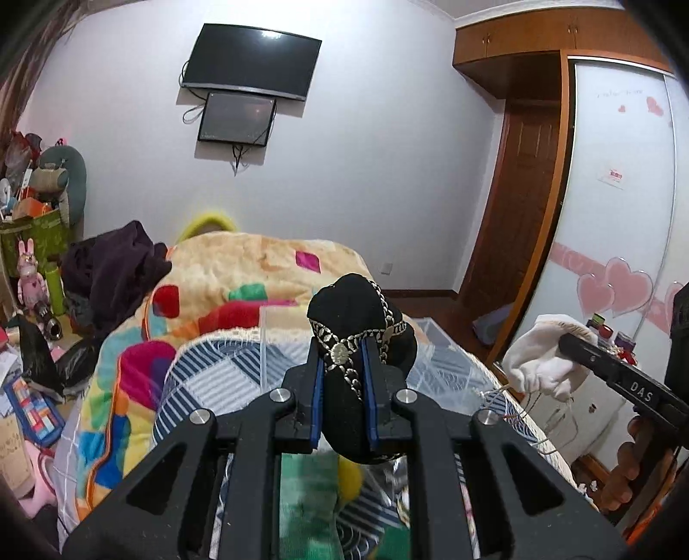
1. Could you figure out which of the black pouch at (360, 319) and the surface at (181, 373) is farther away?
the surface at (181, 373)
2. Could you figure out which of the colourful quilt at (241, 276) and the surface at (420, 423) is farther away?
the colourful quilt at (241, 276)
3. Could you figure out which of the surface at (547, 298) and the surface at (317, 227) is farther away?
the surface at (317, 227)
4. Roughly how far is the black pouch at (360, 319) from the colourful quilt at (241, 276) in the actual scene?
62.8 centimeters
